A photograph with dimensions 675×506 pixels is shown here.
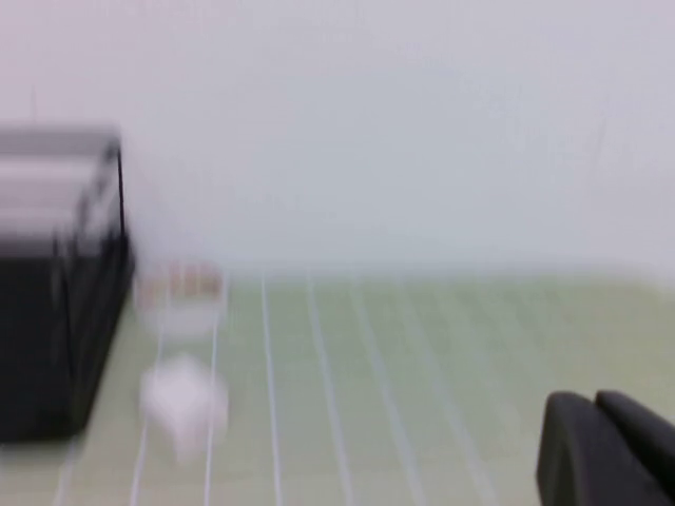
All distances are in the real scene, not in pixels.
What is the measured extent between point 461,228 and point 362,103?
19.4 centimetres

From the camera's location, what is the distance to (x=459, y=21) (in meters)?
0.654

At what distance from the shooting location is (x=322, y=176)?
71.1 centimetres

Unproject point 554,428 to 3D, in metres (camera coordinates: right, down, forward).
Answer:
(0.038, 0.028, 0.111)

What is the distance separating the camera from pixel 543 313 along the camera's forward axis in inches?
27.45

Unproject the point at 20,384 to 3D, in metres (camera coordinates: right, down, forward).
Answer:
(-0.228, 0.085, 0.467)

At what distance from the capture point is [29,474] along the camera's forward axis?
0.457m

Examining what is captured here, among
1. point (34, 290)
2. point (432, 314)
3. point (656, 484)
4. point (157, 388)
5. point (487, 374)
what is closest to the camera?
point (656, 484)

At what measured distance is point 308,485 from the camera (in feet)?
1.520

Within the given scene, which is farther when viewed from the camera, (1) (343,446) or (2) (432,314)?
(2) (432,314)

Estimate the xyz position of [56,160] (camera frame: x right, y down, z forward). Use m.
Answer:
(-0.289, -0.110, 0.670)

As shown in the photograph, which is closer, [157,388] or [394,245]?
[157,388]

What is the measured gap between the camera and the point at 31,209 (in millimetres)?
689

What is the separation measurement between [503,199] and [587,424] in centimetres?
67.9

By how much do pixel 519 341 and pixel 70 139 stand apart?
501 mm

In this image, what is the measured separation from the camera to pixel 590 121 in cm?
72.4

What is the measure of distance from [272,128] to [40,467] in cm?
39.1

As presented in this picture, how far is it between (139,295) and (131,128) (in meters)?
0.173

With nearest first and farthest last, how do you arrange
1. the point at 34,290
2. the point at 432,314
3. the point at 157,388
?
the point at 34,290, the point at 157,388, the point at 432,314

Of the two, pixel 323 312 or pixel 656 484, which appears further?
pixel 323 312

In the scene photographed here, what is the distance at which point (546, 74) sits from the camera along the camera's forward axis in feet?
2.272

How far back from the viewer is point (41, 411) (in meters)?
0.472

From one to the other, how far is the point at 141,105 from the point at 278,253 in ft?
0.715
